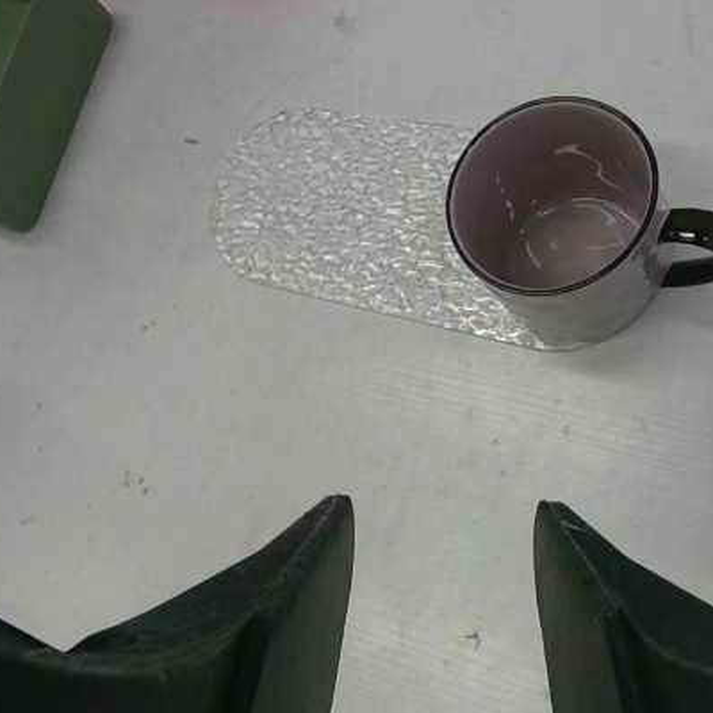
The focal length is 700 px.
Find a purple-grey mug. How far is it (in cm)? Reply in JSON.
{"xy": [558, 214], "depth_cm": 36.4}
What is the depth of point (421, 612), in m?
0.371
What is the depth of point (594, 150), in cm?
31.3
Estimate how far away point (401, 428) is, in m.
0.391
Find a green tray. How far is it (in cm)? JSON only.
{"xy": [27, 52], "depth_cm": 46.2}
